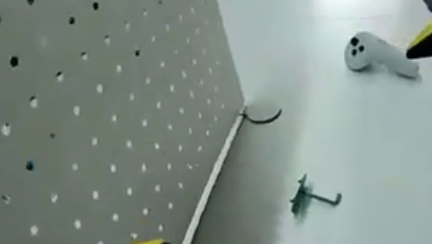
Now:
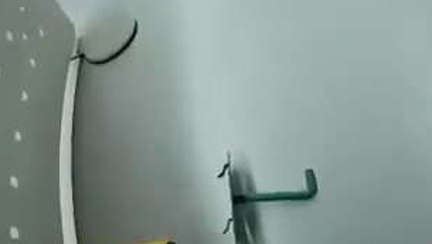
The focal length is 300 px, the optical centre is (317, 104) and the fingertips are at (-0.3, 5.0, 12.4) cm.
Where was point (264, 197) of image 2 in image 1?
[313, 195]
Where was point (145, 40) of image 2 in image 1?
[283, 120]
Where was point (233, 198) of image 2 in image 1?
[299, 190]
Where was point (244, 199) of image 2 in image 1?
[304, 193]
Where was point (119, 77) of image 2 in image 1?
[264, 135]
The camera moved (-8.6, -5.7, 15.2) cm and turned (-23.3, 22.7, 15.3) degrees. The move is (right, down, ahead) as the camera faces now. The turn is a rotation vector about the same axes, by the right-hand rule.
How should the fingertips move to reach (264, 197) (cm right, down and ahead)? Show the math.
In image 1: (313, 195)
Lens distortion: small
Corrected for the turn = (313, 195) rotated by (23.3, -22.7, -15.3) degrees = (199, 87)
Shift in y = 87 - 197 = -110 px
Pixels from centre = 87 - 104 = -17 px
Depth = (focal length * move down - pixels from centre * move ahead) / shift = (300 * (-5.7) - (-17) * 15.2) / (-110) = (-1710 - (-258.4)) / (-110) = -1451.6 / (-110) = 13.2 cm
Right of the camera ~ -2.5 cm
Down from the camera ~ 4.3 cm
Offset = (right, down, depth) - fingertips = (-2.5, 4.3, 13.2) - (-0.3, 5.0, 12.4) = (-2.2, -0.7, 0.8) cm
Between the fingers? maybe
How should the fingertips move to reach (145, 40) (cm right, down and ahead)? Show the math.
In image 1: (283, 120)
Lens distortion: too large to triangulate
Estimated depth ~ 18.9 cm
Right of the camera ~ -12.5 cm
Down from the camera ~ -4.6 cm
Offset = (right, down, depth) - fingertips = (-12.5, -4.6, 18.9) - (-0.3, 5.0, 12.4) = (-12.2, -9.6, 6.5) cm
Between the fingers? no
